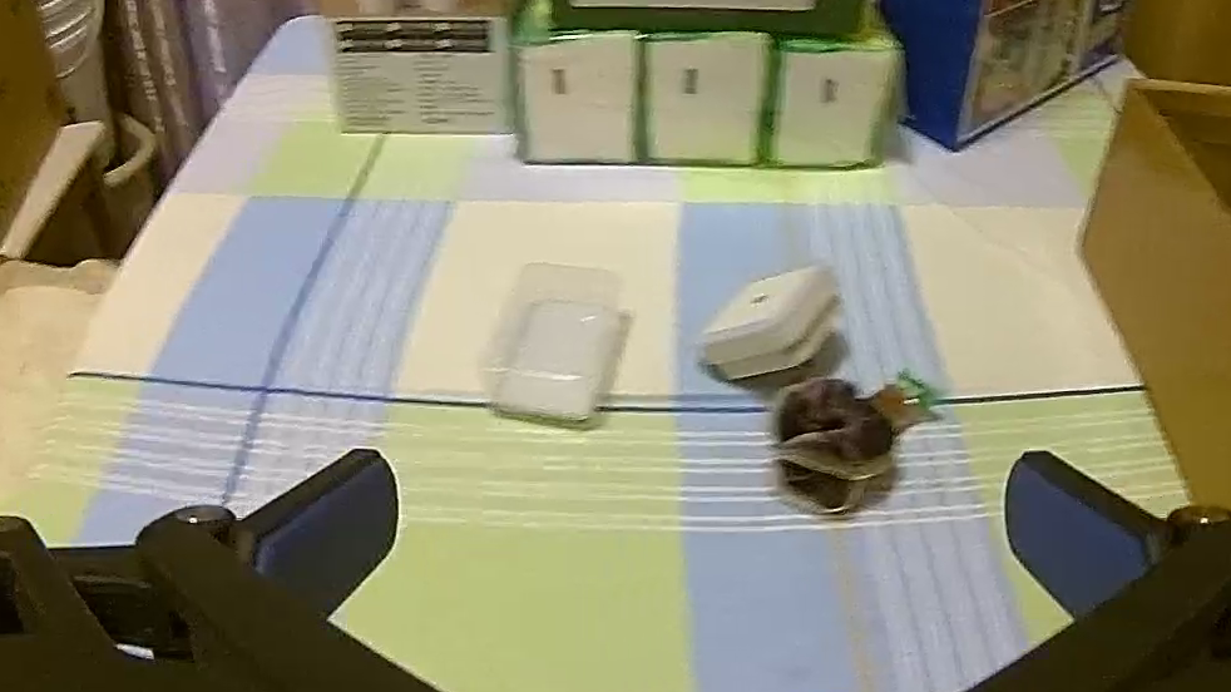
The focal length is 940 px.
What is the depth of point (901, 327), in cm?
52.4
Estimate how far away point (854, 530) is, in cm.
41.1
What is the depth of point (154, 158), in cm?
156.5
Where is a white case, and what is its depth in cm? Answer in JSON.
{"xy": [771, 321], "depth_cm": 44.6}
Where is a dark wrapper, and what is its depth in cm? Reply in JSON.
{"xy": [835, 463], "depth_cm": 40.6}
